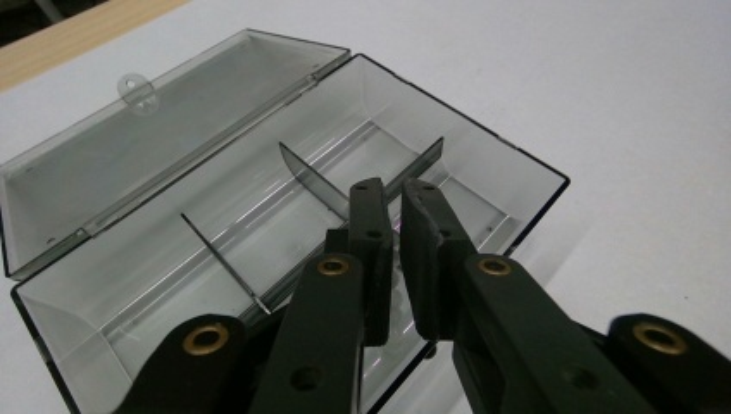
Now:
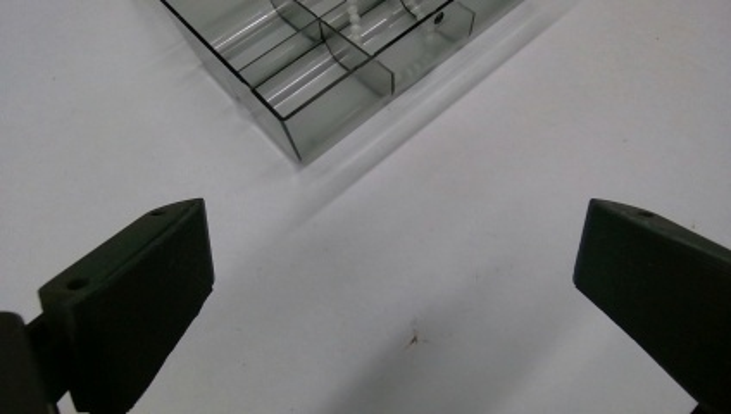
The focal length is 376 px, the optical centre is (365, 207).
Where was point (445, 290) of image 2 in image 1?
out of view
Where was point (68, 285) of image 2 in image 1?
on the gripper
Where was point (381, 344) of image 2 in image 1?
out of view
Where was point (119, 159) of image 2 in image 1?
out of view
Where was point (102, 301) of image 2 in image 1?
on the gripper
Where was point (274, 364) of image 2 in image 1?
out of view
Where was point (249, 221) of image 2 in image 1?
out of view
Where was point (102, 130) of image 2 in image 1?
out of view
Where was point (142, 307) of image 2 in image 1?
on the gripper
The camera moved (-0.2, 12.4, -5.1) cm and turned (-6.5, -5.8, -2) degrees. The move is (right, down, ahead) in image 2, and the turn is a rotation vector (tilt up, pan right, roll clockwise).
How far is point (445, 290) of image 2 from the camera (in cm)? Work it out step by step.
Same point in image 1: out of view, so can't triangulate
Estimated depth ≈ 16.4 cm
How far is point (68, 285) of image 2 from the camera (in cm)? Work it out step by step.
Same point in image 1: it moves with the camera, so can't triangulate
Estimated depth ≈ 5.9 cm
